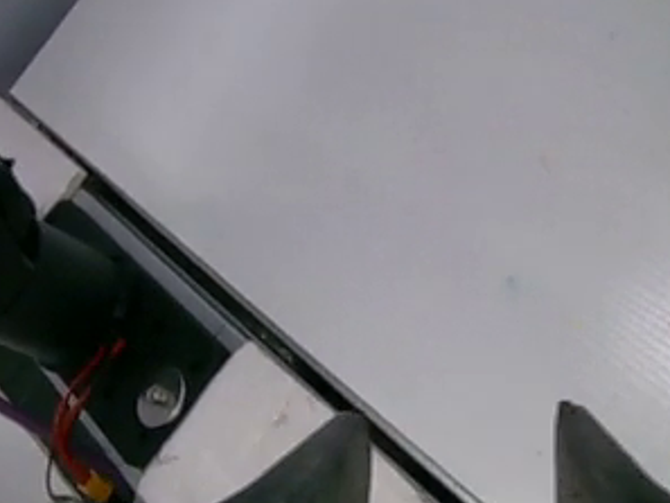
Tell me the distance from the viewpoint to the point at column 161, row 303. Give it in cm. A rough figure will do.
46 cm
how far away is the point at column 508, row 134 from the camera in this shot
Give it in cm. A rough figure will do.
38 cm
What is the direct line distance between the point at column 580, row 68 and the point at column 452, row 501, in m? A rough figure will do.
0.19 m
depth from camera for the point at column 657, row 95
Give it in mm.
346 mm
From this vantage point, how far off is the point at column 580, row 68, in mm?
377 mm
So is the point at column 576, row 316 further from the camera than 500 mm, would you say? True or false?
false
